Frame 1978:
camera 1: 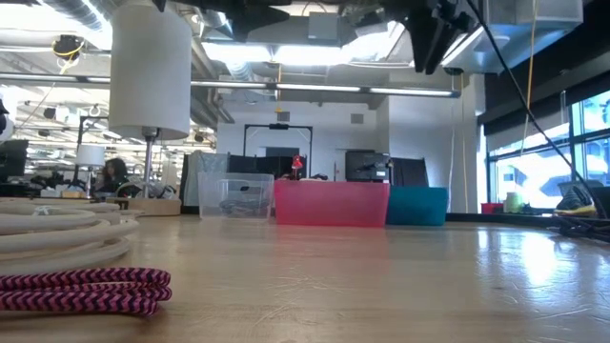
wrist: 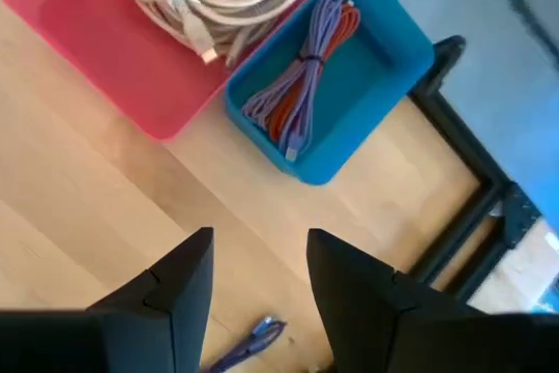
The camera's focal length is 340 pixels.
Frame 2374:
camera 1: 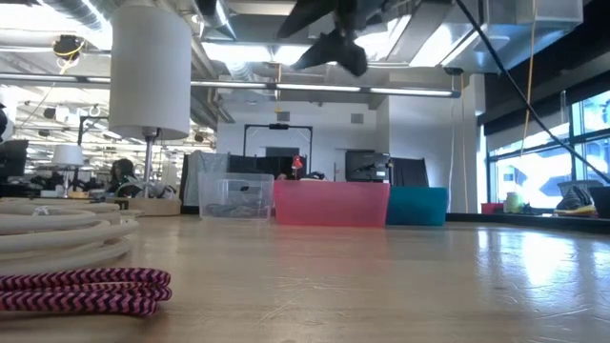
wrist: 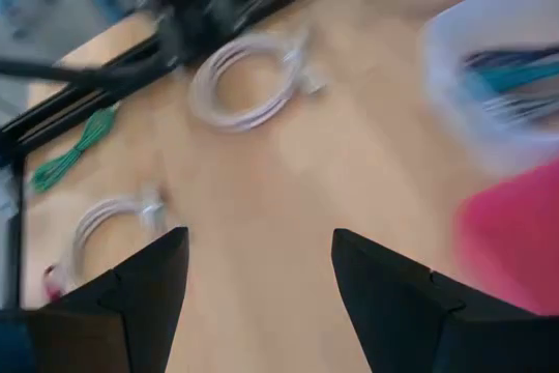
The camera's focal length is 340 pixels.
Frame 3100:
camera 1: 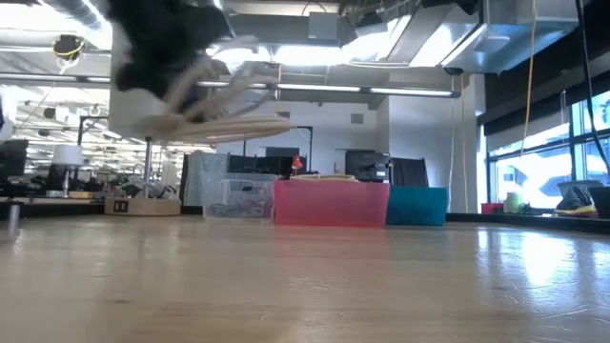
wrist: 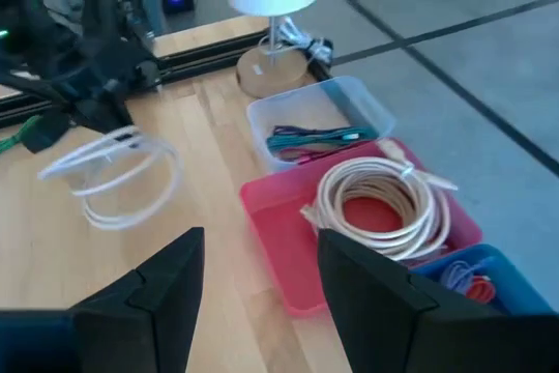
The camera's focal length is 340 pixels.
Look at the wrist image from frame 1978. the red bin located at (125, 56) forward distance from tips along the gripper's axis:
25.3 cm
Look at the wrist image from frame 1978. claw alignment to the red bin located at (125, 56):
11.5 cm left, 5.8 cm up
